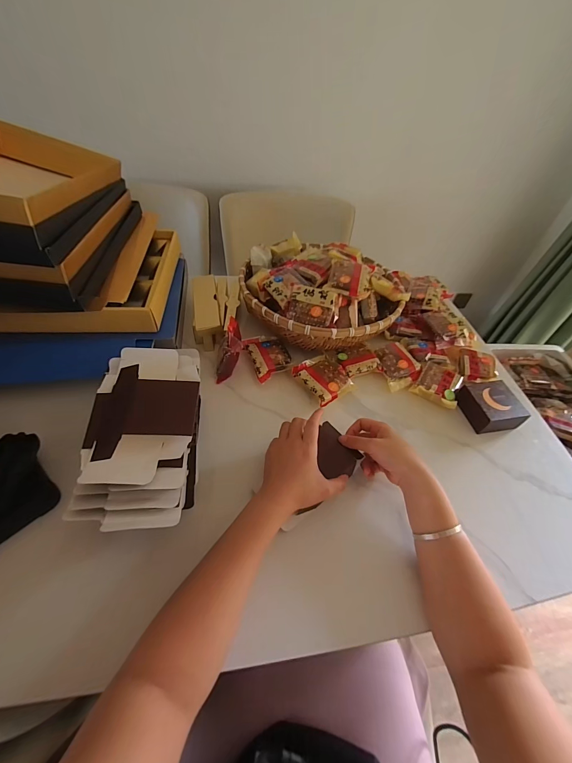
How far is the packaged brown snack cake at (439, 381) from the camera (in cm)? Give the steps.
Endpoints: (411, 385), (456, 406)
Actual span ≈ 10.0 cm
Apparent span = √((456 - 411)² + (406 - 385)²) = 50 px
Focal length ≈ 310 px
Distance from the camera = focal length · actual span / apparent span = 310 · 10.0 / 50 = 62.0 cm
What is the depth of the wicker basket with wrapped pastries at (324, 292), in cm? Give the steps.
Endpoints: (240, 292), (410, 293)
Actual span ≈ 37.4 cm
Apparent span = √((410 - 240)² + (293 - 292)²) = 170 px
Distance from the camera = focal length · actual span / apparent span = 310 · 37.4 / 170 = 68.2 cm
